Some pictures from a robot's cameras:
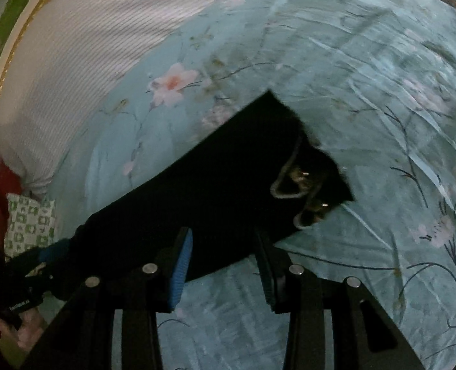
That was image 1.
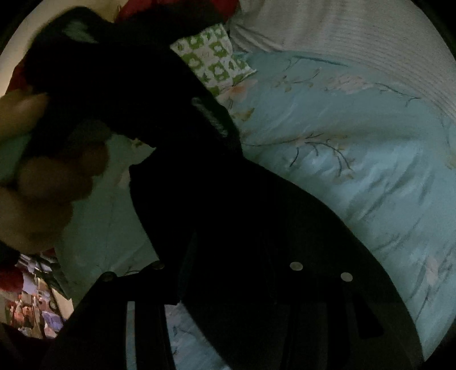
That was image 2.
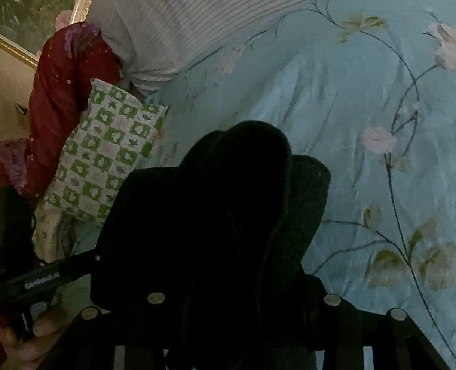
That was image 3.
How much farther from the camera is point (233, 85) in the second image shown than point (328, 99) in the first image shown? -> 19.9 centimeters
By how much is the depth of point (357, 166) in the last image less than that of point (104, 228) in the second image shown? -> 4.3 centimeters
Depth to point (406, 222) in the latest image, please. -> 13.7 centimeters
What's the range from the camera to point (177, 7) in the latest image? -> 34.4 centimeters
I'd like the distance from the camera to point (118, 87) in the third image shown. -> 56.9 centimeters
